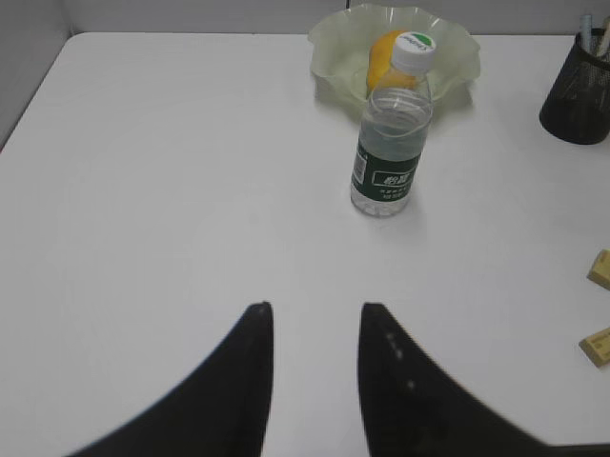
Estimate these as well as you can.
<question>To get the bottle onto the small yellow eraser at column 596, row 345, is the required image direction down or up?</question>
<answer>down</answer>
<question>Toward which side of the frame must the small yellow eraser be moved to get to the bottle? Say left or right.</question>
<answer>left</answer>
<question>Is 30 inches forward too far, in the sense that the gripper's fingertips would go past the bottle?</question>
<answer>yes</answer>
